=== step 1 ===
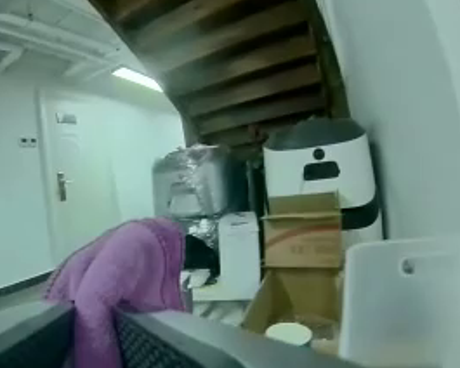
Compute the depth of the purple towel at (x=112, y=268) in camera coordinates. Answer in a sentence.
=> The depth is 0.10 m.
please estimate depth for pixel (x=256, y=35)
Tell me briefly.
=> About 1.76 m from the camera.
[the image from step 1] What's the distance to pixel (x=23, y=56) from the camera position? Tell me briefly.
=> 1.92 m.
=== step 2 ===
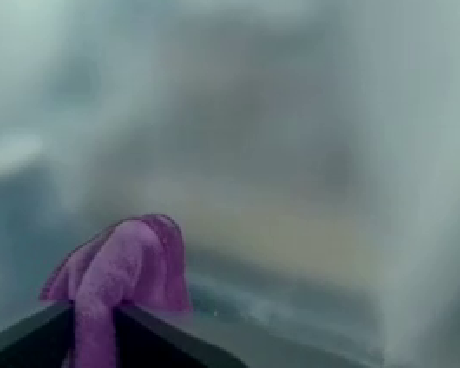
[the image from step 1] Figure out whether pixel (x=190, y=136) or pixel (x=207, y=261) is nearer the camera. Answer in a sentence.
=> Pixel (x=207, y=261) is nearer the lens.
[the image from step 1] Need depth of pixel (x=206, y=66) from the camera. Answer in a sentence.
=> The camera is 2.07 m from pixel (x=206, y=66).
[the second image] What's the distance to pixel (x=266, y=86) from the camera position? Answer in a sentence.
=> I'd say 0.79 m.
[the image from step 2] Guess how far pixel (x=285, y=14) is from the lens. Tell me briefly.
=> Around 0.78 m.
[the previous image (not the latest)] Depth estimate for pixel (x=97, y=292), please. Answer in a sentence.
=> It's roughly 0.09 m from the lens.
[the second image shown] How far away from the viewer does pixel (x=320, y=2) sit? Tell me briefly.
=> Around 0.79 m.
